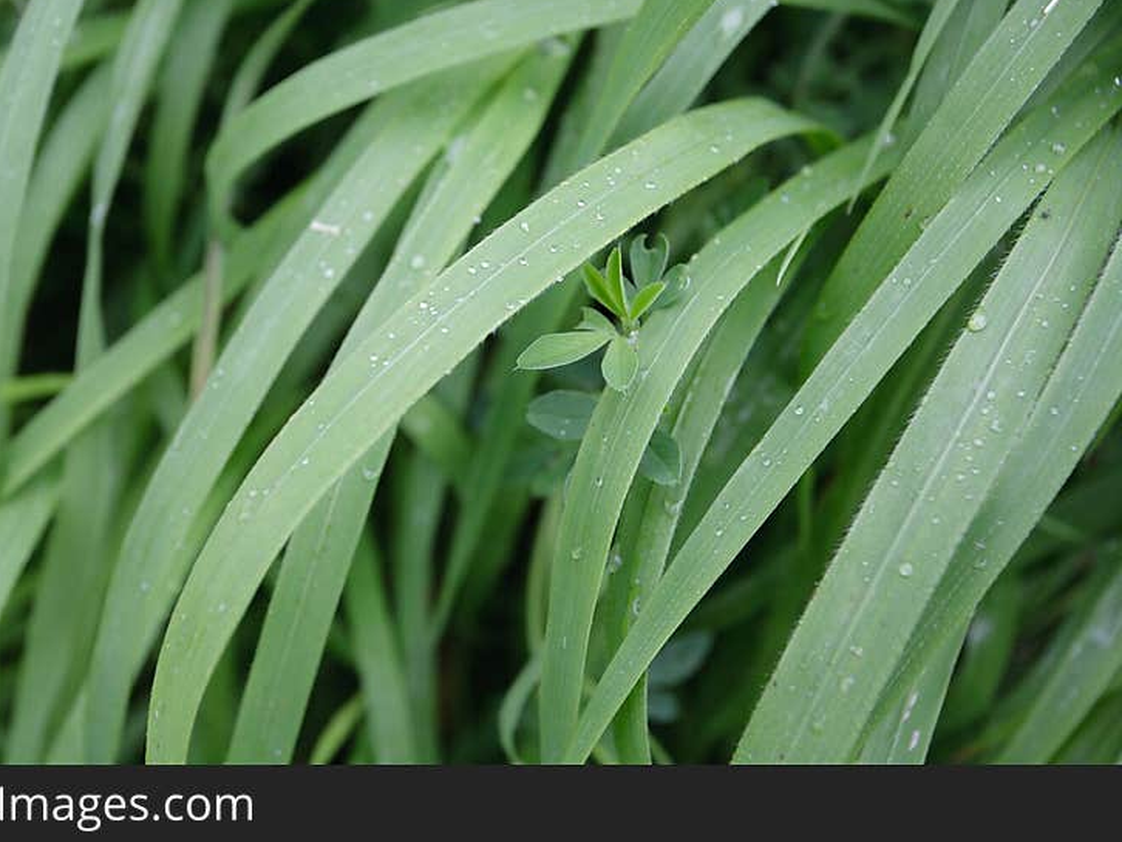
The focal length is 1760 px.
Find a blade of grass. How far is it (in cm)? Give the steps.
Position in the image: (359, 488)
Opposite edges: (241, 760), (532, 56)
Apparent size = √((532 − 241)² + (760 − 56)²) = 762 px
True size ≈ 20.3 cm
Depth = focal length × true size / apparent size = 1760 × 20.3 / 762 = 46.9 cm
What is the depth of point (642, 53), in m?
0.460
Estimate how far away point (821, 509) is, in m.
0.523
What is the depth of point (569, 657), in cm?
42.6
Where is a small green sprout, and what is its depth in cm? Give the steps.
Position in the image: (618, 309)
Opposite edges: (554, 368), (668, 240)
Apparent size = √((668 − 554)² + (368 − 240)²) = 171 px
True size ≈ 4.1 cm
Depth = focal length × true size / apparent size = 1760 × 4.1 / 171 = 42.2 cm
